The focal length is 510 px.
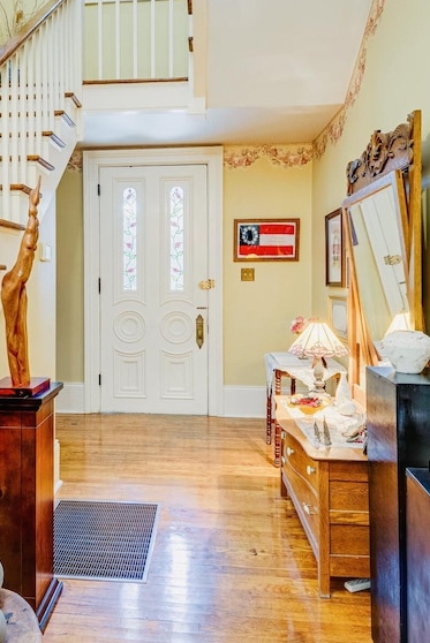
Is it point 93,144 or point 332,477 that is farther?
point 93,144

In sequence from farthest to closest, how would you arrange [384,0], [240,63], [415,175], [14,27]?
[14,27]
[240,63]
[384,0]
[415,175]

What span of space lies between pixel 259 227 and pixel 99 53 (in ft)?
6.23

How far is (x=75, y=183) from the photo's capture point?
4383mm

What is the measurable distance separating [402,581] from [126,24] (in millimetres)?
3771

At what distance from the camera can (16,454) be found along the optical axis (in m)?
1.79

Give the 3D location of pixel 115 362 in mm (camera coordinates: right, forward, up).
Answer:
(-890, 4514, -353)

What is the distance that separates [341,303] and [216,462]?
135cm

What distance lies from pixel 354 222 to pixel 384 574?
5.36 feet

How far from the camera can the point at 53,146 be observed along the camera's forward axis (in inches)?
105

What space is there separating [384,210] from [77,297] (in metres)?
2.97

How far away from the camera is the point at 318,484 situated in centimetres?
215

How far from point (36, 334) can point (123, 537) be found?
115 cm

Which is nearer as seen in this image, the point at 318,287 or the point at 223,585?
the point at 223,585

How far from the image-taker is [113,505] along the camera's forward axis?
2802 mm

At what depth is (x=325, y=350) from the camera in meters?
2.80

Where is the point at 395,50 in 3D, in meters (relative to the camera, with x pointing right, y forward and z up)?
(0.81, 2.35, 1.24)

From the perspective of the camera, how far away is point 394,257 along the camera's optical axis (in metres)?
2.20

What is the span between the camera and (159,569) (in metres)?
2.27

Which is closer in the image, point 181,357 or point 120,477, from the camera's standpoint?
point 120,477

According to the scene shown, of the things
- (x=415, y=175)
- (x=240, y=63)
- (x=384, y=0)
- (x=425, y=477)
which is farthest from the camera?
(x=240, y=63)

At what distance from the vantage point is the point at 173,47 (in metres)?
3.45

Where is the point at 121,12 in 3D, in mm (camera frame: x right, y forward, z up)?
(-695, 3608, 2311)
